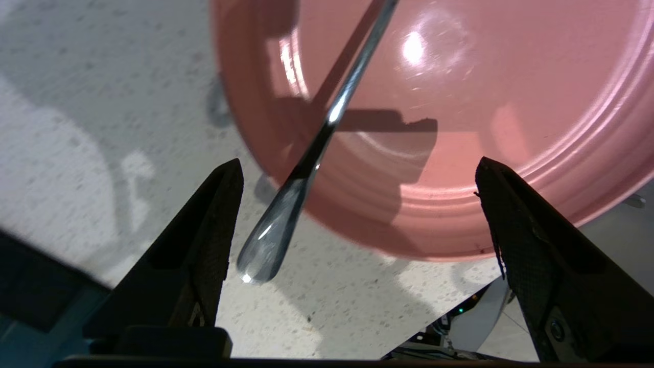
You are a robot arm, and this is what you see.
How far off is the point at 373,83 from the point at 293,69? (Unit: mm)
roughly 36 millimetres
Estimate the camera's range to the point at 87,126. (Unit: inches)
It's 6.6 inches away.
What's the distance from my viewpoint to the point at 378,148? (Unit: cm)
Around 16.5 centimetres.
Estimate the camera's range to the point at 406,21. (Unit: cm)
Roughly 14.1 centimetres.
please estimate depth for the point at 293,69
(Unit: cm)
It's about 14.7 centimetres away.
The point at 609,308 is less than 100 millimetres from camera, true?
Yes
